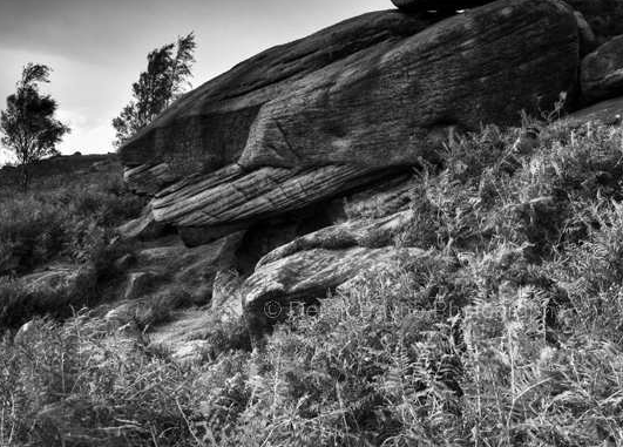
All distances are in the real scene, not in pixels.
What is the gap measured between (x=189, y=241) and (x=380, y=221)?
22.7 ft

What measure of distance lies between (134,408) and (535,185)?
474 cm

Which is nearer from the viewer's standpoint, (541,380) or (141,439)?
(541,380)

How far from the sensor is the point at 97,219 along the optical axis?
1729 centimetres

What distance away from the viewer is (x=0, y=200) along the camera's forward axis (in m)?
25.7

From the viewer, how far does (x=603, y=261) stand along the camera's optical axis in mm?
4044

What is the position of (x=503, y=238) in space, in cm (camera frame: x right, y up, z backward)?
(211, -17, -566)

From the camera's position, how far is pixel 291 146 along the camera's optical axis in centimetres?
1190

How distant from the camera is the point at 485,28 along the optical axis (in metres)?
10.2

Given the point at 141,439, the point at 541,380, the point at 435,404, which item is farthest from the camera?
the point at 141,439

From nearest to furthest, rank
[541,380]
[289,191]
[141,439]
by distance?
[541,380] < [141,439] < [289,191]

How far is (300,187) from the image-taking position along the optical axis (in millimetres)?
11807

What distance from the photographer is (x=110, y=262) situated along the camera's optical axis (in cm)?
1472

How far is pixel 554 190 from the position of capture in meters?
6.03

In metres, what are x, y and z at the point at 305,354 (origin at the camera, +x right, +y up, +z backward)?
(-0.04, -1.17, -4.73)

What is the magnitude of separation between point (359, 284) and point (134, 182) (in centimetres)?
1025

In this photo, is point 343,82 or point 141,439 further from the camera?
point 343,82

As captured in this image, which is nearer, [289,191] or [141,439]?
[141,439]

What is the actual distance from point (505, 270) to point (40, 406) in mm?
3833

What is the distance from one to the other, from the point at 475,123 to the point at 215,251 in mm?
7890

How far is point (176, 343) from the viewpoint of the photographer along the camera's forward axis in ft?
31.9

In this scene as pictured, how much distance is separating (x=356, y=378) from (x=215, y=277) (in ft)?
32.1

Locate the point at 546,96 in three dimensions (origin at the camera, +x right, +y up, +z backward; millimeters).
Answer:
(4678, 2526, -10218)
